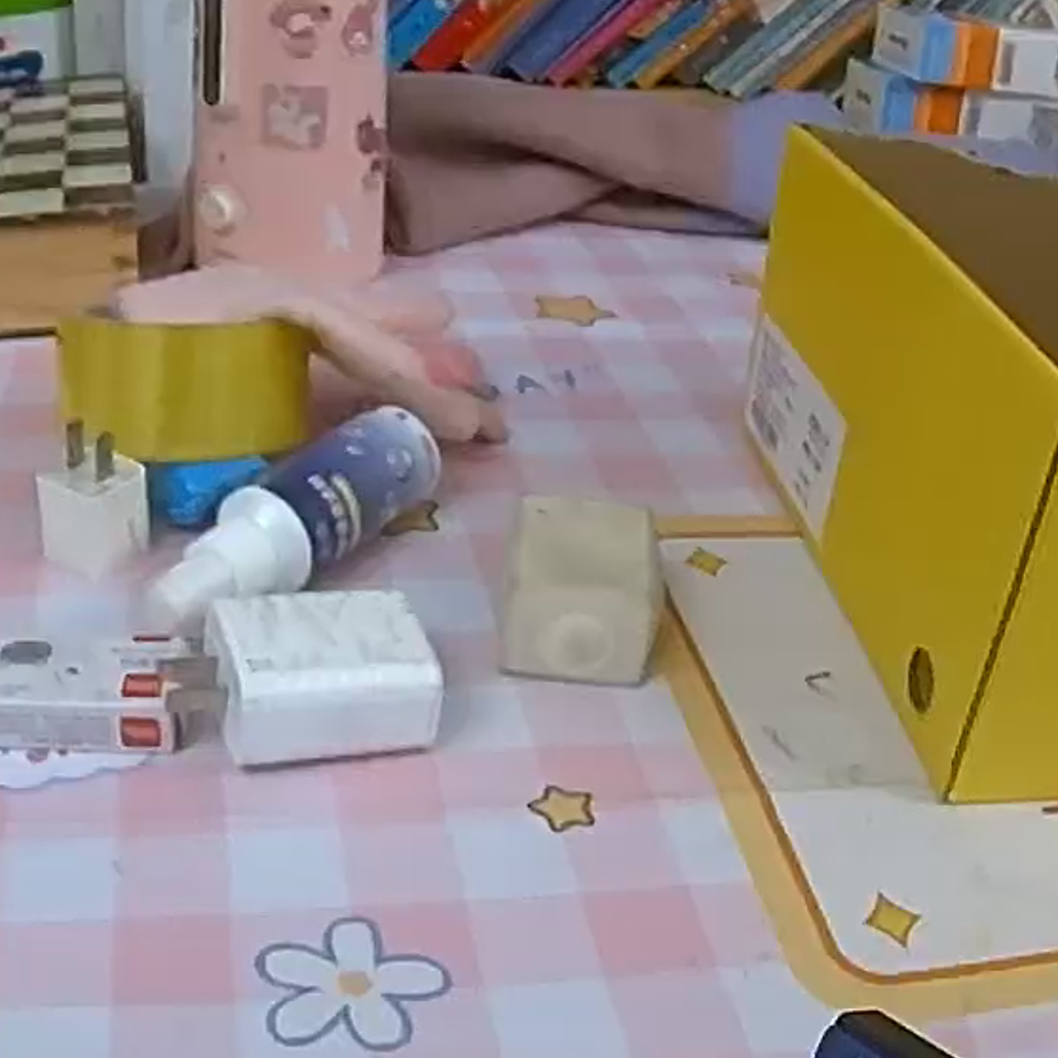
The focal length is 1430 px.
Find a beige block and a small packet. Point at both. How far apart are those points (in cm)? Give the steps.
Beige block: at (582, 593), depth ≈ 37.0 cm
Small packet: at (78, 698), depth ≈ 34.9 cm
Offset in the image plane ≈ 13.1 cm
Depth offset = 37.0 − 34.9 = 2.1 cm
Distance = √(offset in the image plane² + depth offset²) = √(13.1² + 2.1²) = 13.3 cm
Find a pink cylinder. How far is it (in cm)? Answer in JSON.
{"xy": [291, 99], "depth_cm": 54.8}
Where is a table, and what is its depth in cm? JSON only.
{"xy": [12, 897], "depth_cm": 31.3}
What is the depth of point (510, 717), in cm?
37.2
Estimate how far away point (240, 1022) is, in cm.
28.7
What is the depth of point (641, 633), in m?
0.37
